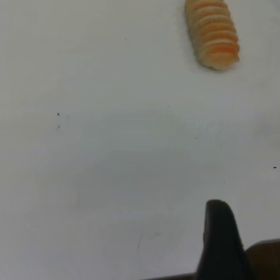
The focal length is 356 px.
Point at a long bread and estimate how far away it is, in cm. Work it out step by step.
Pixel: (213, 32)
Edges: (189, 38), (236, 29)
Size in pixels = sqrt((236 - 189)**2 + (38 - 29)**2) = 48 px
Actual size ~ 7.1 cm
Depth = focal length * actual size / size in pixels = 356 * 7.1 / 48 = 52.7 cm
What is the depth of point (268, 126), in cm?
48.7
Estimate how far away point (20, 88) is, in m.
0.51
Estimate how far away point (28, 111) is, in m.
0.49
